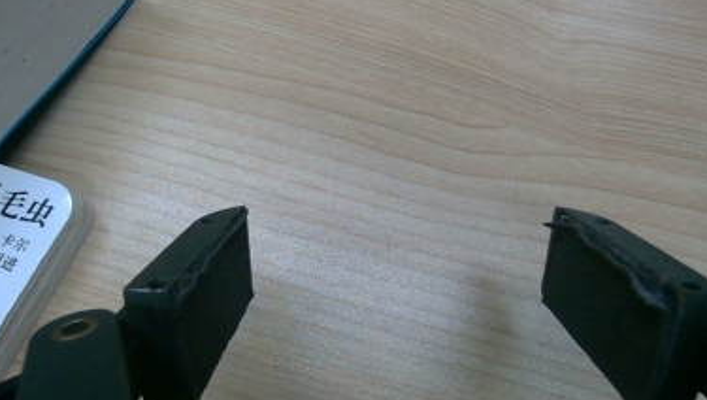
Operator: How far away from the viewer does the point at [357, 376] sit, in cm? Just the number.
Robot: 10.8
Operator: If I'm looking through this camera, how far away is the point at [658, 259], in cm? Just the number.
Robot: 6.5
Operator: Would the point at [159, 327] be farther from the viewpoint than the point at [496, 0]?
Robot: Nope.
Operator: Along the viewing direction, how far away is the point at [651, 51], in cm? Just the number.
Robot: 15.3
